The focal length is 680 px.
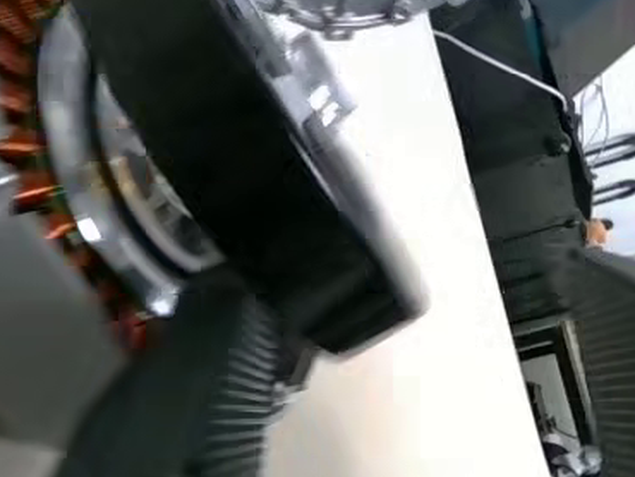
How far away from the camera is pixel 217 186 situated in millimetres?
82

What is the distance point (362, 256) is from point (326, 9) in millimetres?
101

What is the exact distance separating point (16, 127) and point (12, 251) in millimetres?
18

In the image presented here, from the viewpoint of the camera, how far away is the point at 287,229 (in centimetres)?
7.9

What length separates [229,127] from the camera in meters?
0.08

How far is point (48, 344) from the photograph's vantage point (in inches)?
3.31

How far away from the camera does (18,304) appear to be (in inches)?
3.21

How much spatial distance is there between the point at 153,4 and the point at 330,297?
38 mm

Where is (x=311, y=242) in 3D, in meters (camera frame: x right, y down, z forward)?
(-0.001, 0.001, 0.078)

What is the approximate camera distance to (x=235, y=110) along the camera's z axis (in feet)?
0.24

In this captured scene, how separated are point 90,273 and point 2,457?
30 mm

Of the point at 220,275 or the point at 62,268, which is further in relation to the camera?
the point at 220,275

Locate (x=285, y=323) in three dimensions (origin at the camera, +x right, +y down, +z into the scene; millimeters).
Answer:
(-4, 11, 86)

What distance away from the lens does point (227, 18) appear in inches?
2.81

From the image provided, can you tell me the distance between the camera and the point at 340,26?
0.548 ft

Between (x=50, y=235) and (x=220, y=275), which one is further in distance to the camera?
(x=220, y=275)

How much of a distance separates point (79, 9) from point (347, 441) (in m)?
0.16

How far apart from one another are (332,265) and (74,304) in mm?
30

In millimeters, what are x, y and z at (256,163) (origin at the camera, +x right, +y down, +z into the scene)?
(-7, -8, 78)

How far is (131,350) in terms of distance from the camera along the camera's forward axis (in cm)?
8.6
